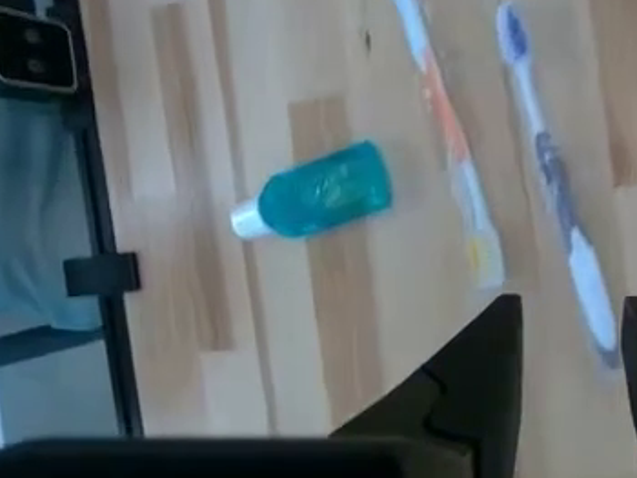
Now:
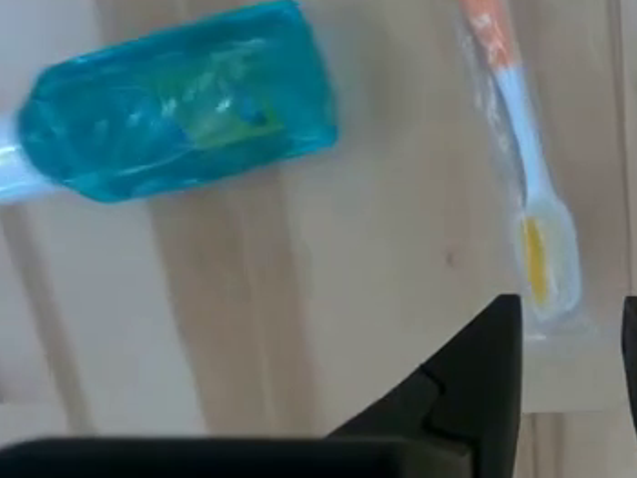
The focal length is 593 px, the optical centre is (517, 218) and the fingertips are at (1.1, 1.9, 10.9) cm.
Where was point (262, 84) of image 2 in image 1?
[357, 178]
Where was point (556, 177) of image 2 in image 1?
[489, 216]
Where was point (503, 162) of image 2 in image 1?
[464, 210]
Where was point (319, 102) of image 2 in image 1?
[381, 185]
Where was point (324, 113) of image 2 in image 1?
[383, 190]
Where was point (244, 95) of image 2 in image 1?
[348, 183]
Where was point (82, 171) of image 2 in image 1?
[280, 223]
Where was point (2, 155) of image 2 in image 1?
[250, 216]
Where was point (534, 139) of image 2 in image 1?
[480, 198]
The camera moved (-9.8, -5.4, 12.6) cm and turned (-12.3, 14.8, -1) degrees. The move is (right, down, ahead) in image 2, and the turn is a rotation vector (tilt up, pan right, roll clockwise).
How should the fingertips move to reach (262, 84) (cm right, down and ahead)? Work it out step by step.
Match in image 1: (357, 178)
Lens distortion: small
Without the rotation = (357, 178) rotated by (12.3, -14.8, 1) degrees = (166, 28)
Disparity in x = 166 - 262 = -96 px
Pixels from centre = 166 - 517 = -351 px
Depth = (focal length * move right - pixels from centre * move ahead) / disparity = (593 * (-9.8) - (-351) * 12.6) / (-96) = (-5811.4 - (-4422.6)) / (-96) = -1388.8 / (-96) = 14.5 cm
Right of the camera = (x - centre x) * depth / focal length = (262 - 517) * 14.5 / 593 = -6.2 cm
Down from the camera = (y - centre y) * depth / focal length = (84 - 218) * 14.5 / 593 = -3.3 cm
Offset = (right, down, depth) - fingertips = (-6.2, -3.3, 14.5) - (1.1, 1.9, 10.9) = (-7.3, -5.2, 3.6) cm
Between the fingers? no
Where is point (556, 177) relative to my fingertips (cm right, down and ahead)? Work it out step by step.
Match in image 1: (489, 216)
Lens distortion: small
Without the rotation = (489, 216) rotated by (12.3, -14.8, 1) degrees = (328, 81)
Disparity in x = 328 - 556 = -228 px
Pixels from centre = 328 - 517 = -189 px
Depth = (focal length * move right - pixels from centre * move ahead) / disparity = (593 * (-9.8) - (-189) * 12.6) / (-228) = (-5811.4 - (-2381.4)) / (-228) = -3430 / (-228) = 15.0 cm
Right of the camera = (x - centre x) * depth / focal length = (556 - 517) * 15.0 / 593 = 1.0 cm
Down from the camera = (y - centre y) * depth / focal length = (177 - 218) * 15.0 / 593 = -1.0 cm
Offset = (right, down, depth) - fingertips = (1.0, -1.0, 15.0) - (1.1, 1.9, 10.9) = (-0.1, -2.9, 4.1) cm
Between the fingers? no
